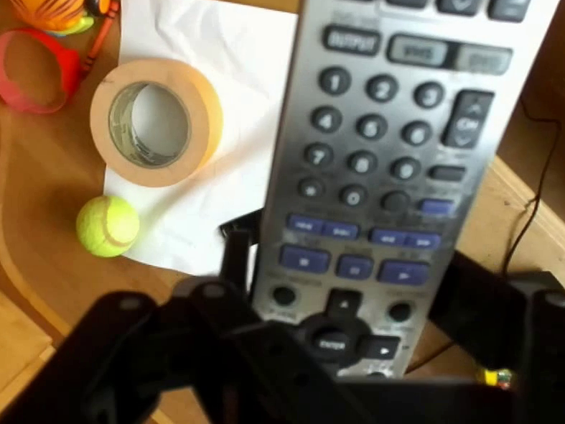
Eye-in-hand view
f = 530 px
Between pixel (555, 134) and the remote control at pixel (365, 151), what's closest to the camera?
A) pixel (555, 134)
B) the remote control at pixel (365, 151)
B
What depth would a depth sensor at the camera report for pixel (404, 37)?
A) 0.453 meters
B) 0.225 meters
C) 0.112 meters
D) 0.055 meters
C
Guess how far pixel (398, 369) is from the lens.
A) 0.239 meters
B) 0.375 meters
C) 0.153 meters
C
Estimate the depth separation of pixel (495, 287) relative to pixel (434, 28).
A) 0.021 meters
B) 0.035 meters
A
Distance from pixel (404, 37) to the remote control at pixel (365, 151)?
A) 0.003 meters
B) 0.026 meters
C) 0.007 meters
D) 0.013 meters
B
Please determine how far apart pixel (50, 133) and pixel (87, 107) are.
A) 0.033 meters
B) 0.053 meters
B
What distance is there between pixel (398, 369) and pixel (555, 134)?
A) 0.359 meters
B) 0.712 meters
B
